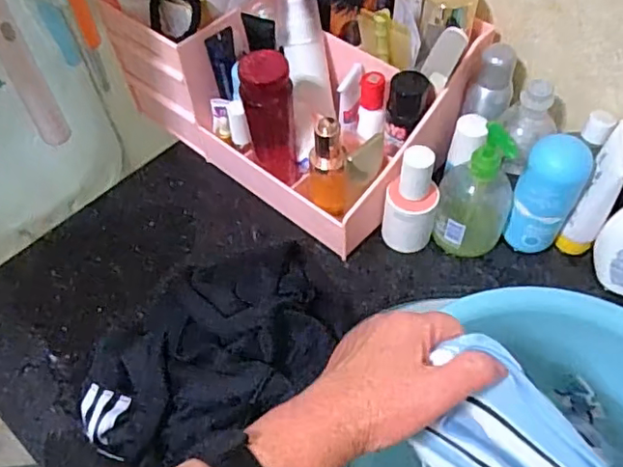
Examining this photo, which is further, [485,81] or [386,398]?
[485,81]

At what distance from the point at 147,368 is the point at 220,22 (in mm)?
332

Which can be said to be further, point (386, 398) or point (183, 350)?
point (183, 350)

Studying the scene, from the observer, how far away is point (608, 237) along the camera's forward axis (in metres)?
0.561

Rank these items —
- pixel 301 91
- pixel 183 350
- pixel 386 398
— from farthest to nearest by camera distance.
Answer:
pixel 301 91 → pixel 183 350 → pixel 386 398

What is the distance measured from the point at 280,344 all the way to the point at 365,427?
18.9cm

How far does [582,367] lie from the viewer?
1.913ft

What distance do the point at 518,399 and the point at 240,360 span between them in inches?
8.60

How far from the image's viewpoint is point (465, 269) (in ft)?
1.991

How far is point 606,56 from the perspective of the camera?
0.527 m

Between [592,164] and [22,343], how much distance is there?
1.820 ft

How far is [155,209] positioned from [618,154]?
0.457m

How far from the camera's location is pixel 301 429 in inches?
12.15

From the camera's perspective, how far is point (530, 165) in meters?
0.528

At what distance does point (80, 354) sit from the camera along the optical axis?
541 millimetres

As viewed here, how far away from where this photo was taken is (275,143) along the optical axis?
0.585 m

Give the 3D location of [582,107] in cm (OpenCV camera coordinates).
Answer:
(26.1, -12.1, 57.0)

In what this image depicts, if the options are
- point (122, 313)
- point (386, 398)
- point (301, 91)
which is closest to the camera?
point (386, 398)

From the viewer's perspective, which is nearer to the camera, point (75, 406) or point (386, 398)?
point (386, 398)

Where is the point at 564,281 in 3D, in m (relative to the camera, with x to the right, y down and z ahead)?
(0.252, 0.048, 0.591)

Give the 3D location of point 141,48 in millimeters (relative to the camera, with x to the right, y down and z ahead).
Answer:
(-183, -199, 638)

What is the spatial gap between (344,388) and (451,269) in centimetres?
30.9

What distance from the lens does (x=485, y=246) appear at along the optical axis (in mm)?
597
